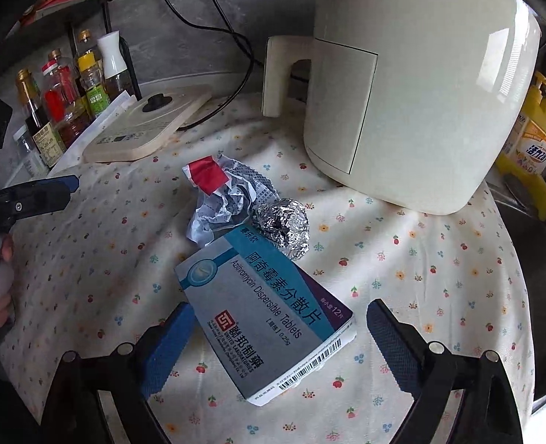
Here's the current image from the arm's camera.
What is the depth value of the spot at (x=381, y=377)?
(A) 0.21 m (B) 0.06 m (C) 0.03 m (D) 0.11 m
D

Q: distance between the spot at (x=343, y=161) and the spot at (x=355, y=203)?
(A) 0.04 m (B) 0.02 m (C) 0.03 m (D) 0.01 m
A

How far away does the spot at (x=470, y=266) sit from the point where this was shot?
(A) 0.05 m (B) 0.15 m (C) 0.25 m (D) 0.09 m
B

